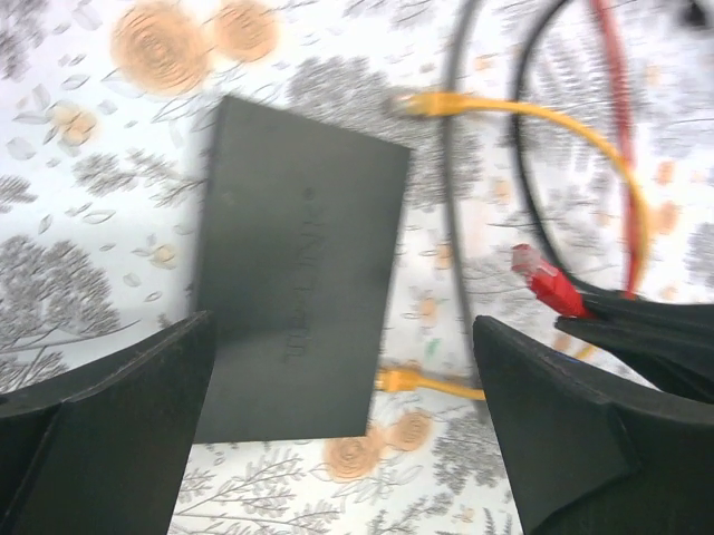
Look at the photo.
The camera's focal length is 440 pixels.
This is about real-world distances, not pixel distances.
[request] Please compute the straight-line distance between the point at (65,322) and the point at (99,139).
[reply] It comes to 8 centimetres.
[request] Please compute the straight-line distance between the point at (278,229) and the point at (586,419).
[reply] It comes to 15 centimetres.
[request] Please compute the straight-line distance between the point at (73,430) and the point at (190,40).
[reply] It comes to 19 centimetres.
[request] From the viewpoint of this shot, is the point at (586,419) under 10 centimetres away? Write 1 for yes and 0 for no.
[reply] 1
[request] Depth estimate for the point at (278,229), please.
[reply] About 20 centimetres.
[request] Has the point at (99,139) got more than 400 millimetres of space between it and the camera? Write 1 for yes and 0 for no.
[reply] 0
